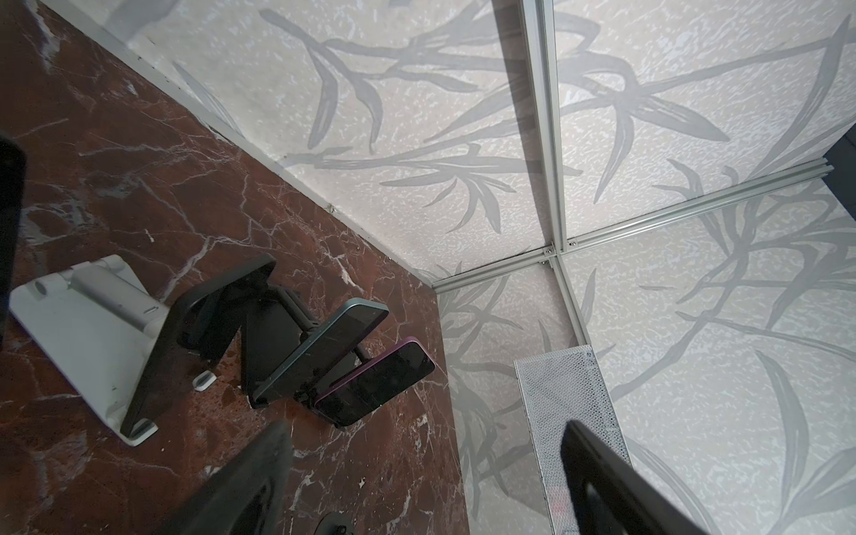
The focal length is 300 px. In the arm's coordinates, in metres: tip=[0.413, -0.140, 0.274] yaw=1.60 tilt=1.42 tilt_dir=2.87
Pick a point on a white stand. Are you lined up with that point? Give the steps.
White stand: at (87, 310)
Spot straight below the gripper: (23, 510)
Gap right in the picture: about -0.044 m (measured in the arm's xy plane; from this camera angle, the point appears right of the landing spot)
Gap up in the picture: about 0.096 m
Picture right, in the arm's axes = (cos(yaw), sin(yaw)) = (cos(1.60), sin(1.60)) = (-0.029, 1.000)
Picture up, in the arm's axes = (-sin(yaw), cos(yaw)) = (-1.000, -0.029)
Move = gap right * picture right + gap up * picture up = -0.044 * (-0.029, 1.000) + 0.096 * (-1.000, -0.029) = (-0.095, -0.047) m
New position = tip + move = (0.413, -0.140) + (-0.095, -0.047) = (0.318, -0.187) m
Distance to move = sqrt((-0.095)^2 + (-0.047)^2) = 0.106 m
Lined up (within 0.02 m)? 0.106 >= 0.02, so no
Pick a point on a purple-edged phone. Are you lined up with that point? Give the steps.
Purple-edged phone: at (393, 370)
Spot straight below the gripper: (23, 510)
Gap right in the picture: about 0.207 m
Gap up in the picture: about 0.145 m
Picture right, in the arm's axes = (cos(yaw), sin(yaw)) = (cos(1.60), sin(1.60)) = (-0.029, 1.000)
Picture up, in the arm's axes = (-sin(yaw), cos(yaw)) = (-1.000, -0.029)
Move = gap right * picture right + gap up * picture up = 0.207 * (-0.029, 1.000) + 0.145 * (-1.000, -0.029) = (-0.151, 0.203) m
New position = tip + move = (0.413, -0.140) + (-0.151, 0.203) = (0.262, 0.063) m
Distance to move = sqrt((-0.151)^2 + 0.203^2) = 0.253 m
Lined up (within 0.02 m)? 0.253 >= 0.02, so no
